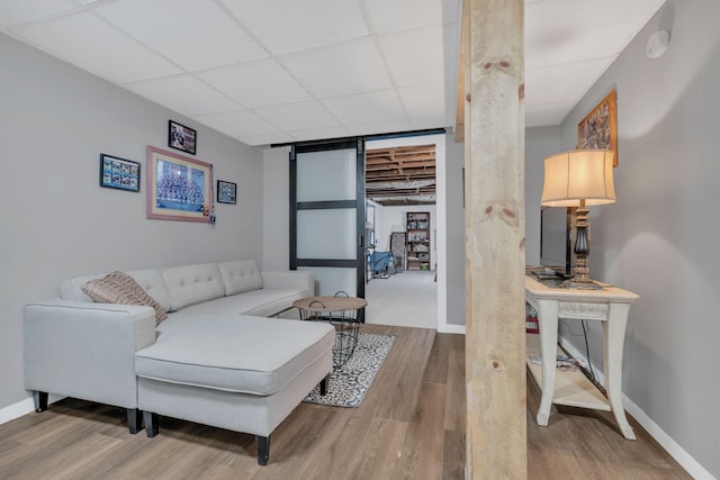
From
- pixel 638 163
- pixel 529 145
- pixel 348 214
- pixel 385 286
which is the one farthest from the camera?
pixel 385 286

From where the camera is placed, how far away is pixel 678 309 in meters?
1.49

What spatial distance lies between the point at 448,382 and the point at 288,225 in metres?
2.84

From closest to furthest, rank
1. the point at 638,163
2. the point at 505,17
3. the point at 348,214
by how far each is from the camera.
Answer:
1. the point at 505,17
2. the point at 638,163
3. the point at 348,214

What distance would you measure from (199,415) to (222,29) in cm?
214

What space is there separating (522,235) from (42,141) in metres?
2.87

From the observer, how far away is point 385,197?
9.53 meters

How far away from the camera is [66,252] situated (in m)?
2.14

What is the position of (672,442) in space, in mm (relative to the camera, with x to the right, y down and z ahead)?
(1513, 982, 1501)

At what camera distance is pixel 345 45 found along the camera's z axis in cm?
196

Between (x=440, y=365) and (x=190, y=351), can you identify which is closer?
(x=190, y=351)

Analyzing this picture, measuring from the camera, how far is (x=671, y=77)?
1548 millimetres

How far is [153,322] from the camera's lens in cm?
177

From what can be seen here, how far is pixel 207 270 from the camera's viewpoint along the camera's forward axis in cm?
310

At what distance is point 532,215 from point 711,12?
7.20 feet

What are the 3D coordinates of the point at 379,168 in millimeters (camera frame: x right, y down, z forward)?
(355, -1299, 5586)

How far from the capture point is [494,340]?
3.62 ft

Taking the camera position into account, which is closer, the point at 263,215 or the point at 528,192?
the point at 528,192

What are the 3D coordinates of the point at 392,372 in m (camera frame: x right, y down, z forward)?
(0.26, 1.07, 2.49)

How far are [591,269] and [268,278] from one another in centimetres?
322

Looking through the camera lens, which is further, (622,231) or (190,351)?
(622,231)

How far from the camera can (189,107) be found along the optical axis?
2.88 meters

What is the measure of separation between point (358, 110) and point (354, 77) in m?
0.66
